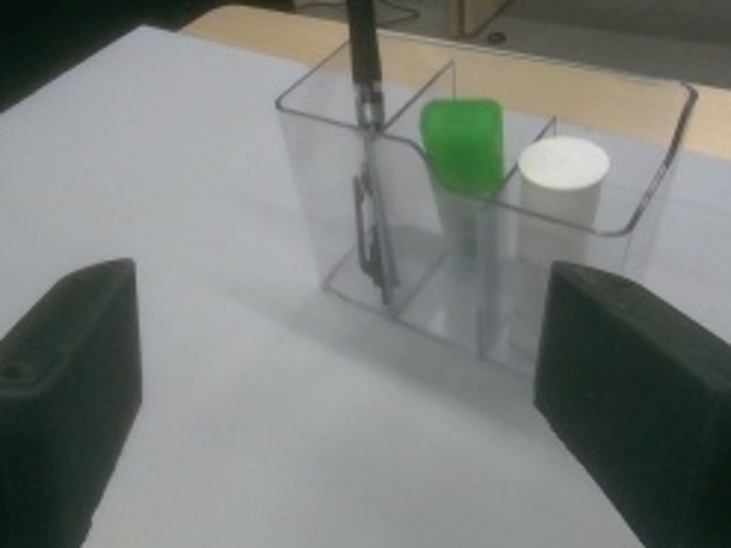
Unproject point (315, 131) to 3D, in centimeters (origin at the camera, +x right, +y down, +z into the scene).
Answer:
(-1.9, -5.2, 23.3)

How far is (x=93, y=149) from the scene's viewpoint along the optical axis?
424 mm

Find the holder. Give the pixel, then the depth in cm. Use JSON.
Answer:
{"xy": [480, 220], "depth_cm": 21.9}

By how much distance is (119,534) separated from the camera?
234 millimetres

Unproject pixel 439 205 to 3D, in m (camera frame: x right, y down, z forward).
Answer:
(0.024, -0.023, 0.224)

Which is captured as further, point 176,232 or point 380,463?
point 176,232

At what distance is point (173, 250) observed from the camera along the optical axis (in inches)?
13.54

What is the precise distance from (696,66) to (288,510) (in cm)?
169.6

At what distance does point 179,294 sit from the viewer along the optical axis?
31.9 centimetres

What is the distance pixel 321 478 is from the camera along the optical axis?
245mm

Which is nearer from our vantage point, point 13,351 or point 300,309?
point 13,351

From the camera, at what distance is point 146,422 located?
0.881 feet

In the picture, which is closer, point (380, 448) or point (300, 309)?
point (380, 448)

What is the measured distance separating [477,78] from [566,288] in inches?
6.85

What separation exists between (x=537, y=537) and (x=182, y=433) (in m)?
0.14

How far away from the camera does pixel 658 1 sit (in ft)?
6.05

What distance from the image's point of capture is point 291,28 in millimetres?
559

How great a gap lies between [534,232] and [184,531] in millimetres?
163
